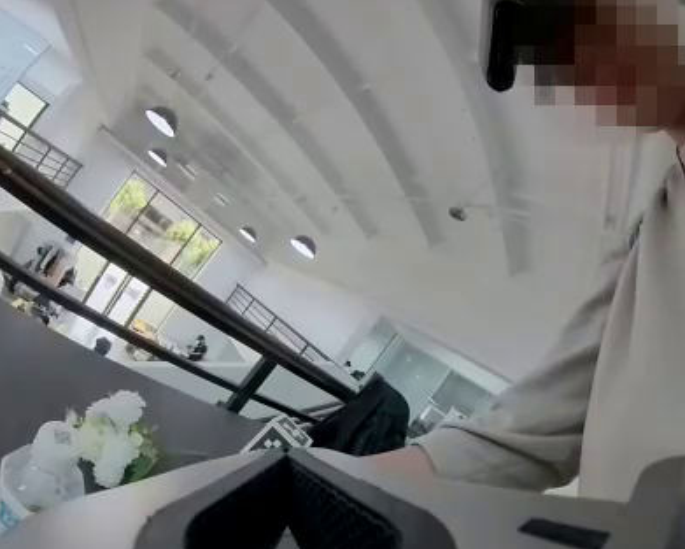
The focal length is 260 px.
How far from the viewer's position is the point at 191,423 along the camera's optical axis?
485mm

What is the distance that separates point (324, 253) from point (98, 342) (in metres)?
5.114

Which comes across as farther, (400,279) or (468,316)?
(400,279)

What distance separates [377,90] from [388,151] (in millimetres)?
771

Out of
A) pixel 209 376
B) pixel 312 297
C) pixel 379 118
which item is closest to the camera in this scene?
pixel 209 376

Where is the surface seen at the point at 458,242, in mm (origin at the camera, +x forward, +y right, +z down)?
(4055, 1758, -501)

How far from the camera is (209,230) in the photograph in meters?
6.416

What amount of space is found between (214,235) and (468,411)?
695.4 centimetres

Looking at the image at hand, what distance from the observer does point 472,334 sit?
3.505 m

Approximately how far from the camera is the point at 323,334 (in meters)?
4.978

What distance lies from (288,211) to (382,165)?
302.7 cm

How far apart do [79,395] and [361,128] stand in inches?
147.35

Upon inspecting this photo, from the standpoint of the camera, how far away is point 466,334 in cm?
355.0

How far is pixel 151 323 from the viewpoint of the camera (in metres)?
5.573

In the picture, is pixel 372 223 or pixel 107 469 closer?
pixel 107 469

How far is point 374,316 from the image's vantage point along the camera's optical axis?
15.267ft

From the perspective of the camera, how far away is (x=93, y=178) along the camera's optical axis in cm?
425.1

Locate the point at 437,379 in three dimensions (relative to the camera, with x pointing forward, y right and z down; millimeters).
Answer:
(4714, 1827, 1904)

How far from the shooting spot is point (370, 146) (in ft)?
11.589

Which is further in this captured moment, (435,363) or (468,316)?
(435,363)

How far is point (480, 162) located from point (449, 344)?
7.544ft

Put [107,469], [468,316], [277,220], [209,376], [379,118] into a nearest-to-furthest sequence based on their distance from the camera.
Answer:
1. [107,469]
2. [209,376]
3. [379,118]
4. [468,316]
5. [277,220]

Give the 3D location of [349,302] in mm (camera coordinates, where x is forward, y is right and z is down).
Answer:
(5053, 139, 526)
